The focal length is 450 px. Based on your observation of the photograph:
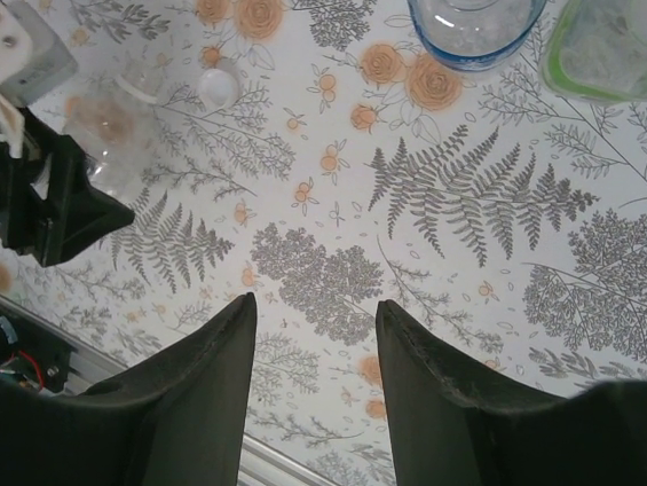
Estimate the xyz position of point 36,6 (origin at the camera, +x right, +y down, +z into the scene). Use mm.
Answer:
(-267, -220, 415)

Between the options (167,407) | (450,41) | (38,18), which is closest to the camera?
(167,407)

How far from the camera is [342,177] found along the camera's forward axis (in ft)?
1.180

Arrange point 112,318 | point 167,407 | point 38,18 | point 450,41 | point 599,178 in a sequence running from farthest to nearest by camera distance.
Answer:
point 112,318 > point 599,178 > point 38,18 > point 450,41 > point 167,407

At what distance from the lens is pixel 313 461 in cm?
44.0

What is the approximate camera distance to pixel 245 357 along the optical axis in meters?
0.125

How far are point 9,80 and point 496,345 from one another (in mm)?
364

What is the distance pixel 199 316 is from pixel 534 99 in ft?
1.123

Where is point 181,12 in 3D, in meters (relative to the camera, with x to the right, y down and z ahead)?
(-0.117, -0.190, 0.370)

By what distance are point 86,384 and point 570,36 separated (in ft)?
1.863

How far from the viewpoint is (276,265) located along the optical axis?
0.399 m

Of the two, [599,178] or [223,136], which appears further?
[223,136]

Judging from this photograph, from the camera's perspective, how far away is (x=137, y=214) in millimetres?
435

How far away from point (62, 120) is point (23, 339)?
268 millimetres

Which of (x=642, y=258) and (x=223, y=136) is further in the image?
(x=223, y=136)

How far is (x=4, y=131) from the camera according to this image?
0.253m

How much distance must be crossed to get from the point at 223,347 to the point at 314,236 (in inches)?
11.17

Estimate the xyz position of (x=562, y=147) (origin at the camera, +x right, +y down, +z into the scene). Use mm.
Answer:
(162, -65, 305)

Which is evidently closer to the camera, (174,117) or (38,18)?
(38,18)

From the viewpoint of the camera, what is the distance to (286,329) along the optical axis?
1.352 feet

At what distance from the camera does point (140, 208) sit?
0.432 m

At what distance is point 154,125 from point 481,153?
28.1 cm

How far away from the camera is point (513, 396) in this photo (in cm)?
6.9
